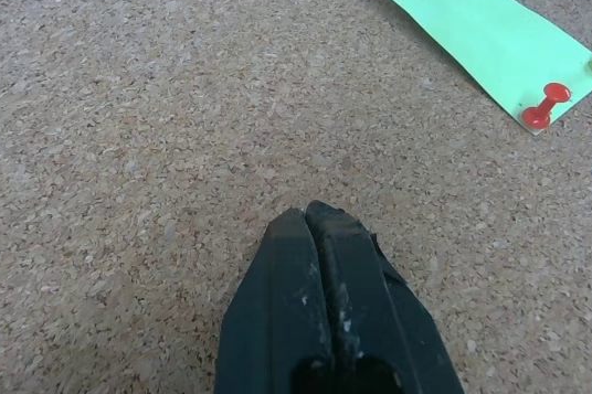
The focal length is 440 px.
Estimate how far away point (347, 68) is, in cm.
13.9
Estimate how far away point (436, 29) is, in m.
0.152
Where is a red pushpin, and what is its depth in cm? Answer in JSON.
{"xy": [536, 116], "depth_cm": 12.9}
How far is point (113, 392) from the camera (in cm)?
8.5
